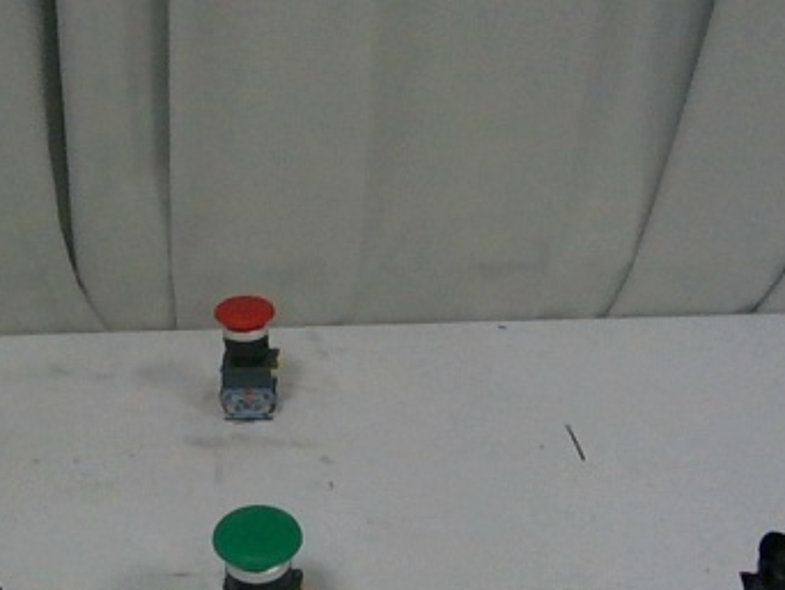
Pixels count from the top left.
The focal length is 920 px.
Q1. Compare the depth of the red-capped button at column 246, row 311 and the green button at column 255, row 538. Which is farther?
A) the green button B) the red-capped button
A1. B) the red-capped button

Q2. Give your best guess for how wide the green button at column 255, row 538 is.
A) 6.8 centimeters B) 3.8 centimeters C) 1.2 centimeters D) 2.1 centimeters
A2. B) 3.8 centimeters

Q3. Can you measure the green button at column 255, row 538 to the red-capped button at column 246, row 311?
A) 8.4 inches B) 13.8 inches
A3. A) 8.4 inches

